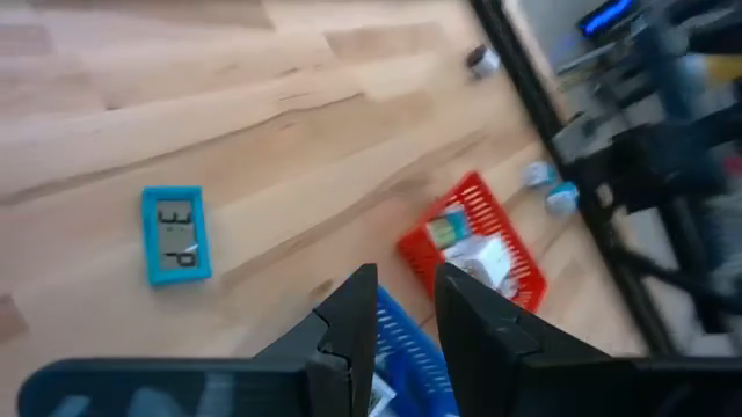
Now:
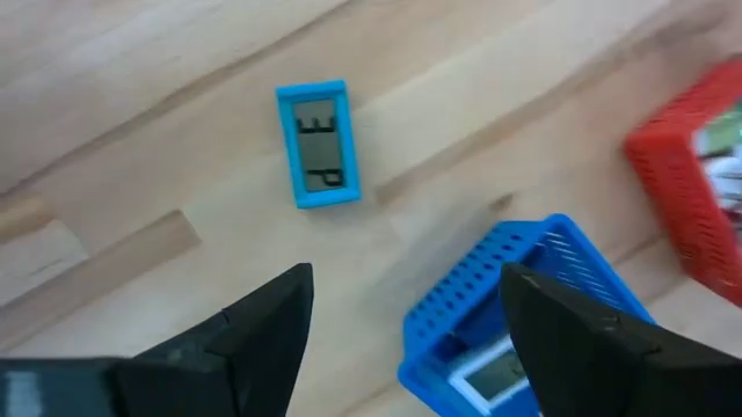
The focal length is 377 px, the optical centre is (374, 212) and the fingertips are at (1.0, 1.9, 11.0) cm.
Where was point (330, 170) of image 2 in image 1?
[184, 253]
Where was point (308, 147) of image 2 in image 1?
[167, 234]
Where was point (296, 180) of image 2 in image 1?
[153, 260]
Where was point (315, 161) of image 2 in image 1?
[172, 246]
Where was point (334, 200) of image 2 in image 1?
[188, 277]
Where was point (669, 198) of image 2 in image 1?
[431, 278]
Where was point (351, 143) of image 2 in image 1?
[204, 233]
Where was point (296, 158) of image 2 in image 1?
[155, 242]
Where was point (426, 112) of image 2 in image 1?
[262, 218]
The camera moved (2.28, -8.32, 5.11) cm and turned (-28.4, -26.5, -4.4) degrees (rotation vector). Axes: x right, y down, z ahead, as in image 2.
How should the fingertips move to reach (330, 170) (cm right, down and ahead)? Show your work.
Match in image 1: (184, 253)
Lens distortion: small
Corrected for the turn = (184, 253) rotated by (28.4, 26.5, 4.4) degrees = (374, 53)
Disparity in y = 53 - 170 = -117 px
Pixels from centre = 53 - 212 = -159 px
Depth = (focal length · move down - pixels from centre · move ahead) / disparity = (377 · (-8.32) - (-159) · 5.11) / (-117) = (-3136.64 - (-812.49)) / (-117) = -2324.15 / (-117) = 19.9 cm
Right of the camera = (x - centre x) · depth / focal length = (330 - 374) · 19.9 / 377 = -2.3 cm
Down from the camera = (y - centre y) · depth / focal length = (170 - 212) · 19.9 / 377 = -2.2 cm
Offset = (right, down, depth) - fingertips = (-2.3, -2.2, 19.9) - (1.0, 1.9, 11.0) = (-3.3, -4.1, 8.9) cm
Would closing now pinch that exact spot? no
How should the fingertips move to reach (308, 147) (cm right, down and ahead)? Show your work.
Match in image 1: (167, 234)
Lens distortion: small
Corrected for the turn = (167, 234) rotated by (28.4, 26.5, 4.4) degrees = (358, 33)
Disparity in y = 33 - 147 = -114 px
Pixels from centre = 33 - 212 = -179 px
Depth = (focal length · move down - pixels from centre · move ahead) / disparity = (377 · (-8.32) - (-179) · 5.11) / (-114) = (-3136.64 - (-914.69)) / (-114) = -2221.95 / (-114) = 19.5 cm
Right of the camera = (x - centre x) · depth / focal length = (308 - 374) · 19.5 / 377 = -3.4 cm
Down from the camera = (y - centre y) · depth / focal length = (147 - 212) · 19.5 / 377 = -3.4 cm
Offset = (right, down, depth) - fingertips = (-3.4, -3.4, 19.5) - (1.0, 1.9, 11.0) = (-4.4, -5.3, 8.5) cm
Would closing now pinch that exact spot? no
